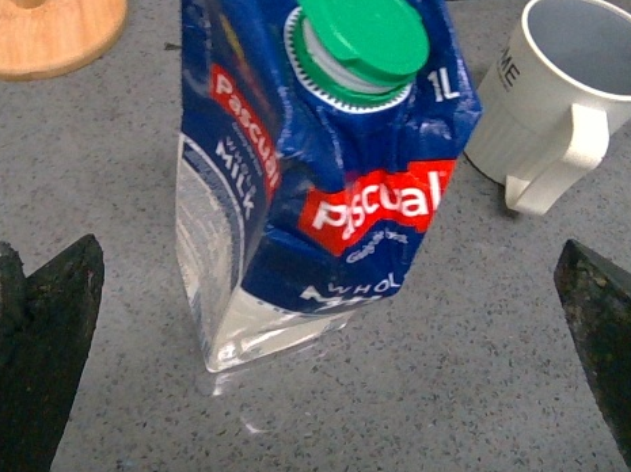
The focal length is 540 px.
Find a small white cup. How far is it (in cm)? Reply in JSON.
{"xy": [581, 65], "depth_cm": 33.3}
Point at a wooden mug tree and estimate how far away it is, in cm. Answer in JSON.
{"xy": [29, 11], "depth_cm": 36.6}
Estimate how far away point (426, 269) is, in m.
0.303
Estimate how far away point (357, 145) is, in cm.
12.7
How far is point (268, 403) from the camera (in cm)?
25.3
